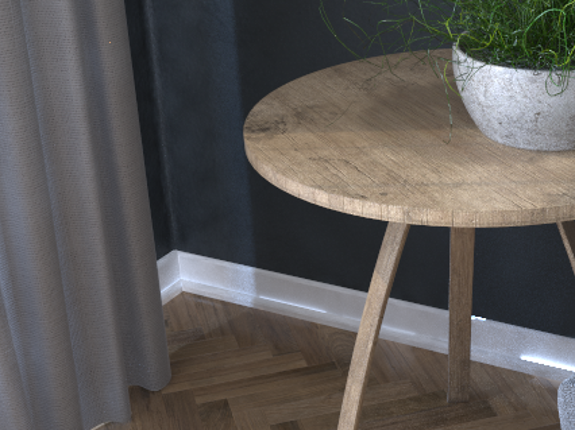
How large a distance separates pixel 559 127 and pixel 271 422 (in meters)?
0.85

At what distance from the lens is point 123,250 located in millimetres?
1991

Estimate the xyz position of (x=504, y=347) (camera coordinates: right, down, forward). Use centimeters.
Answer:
(38, 23, 209)

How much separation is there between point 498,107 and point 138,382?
99 centimetres

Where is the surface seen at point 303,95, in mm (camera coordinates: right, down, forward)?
(22, -163, 1627)

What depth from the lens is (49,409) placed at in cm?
189

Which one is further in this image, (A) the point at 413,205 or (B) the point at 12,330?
(B) the point at 12,330

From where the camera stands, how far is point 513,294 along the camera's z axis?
6.69 ft

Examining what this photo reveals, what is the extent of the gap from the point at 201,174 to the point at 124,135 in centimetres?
43

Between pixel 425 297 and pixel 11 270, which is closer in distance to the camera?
pixel 11 270

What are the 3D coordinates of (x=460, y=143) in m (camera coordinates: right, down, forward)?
(0.21, -0.09, 1.43)

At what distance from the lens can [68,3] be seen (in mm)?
1717

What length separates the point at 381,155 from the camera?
141cm

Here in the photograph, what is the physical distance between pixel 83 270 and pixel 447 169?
0.75 meters

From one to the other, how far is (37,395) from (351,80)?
701mm

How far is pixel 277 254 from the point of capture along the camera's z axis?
2294 mm

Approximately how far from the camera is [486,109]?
1.38 meters

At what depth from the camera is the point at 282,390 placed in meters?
2.08

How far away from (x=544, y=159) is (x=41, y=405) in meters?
0.93

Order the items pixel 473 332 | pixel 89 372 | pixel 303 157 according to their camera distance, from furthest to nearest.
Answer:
pixel 473 332, pixel 89 372, pixel 303 157

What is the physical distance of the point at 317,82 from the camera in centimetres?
167

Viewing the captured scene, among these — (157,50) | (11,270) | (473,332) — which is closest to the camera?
(11,270)

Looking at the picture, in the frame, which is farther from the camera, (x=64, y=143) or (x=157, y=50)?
(x=157, y=50)
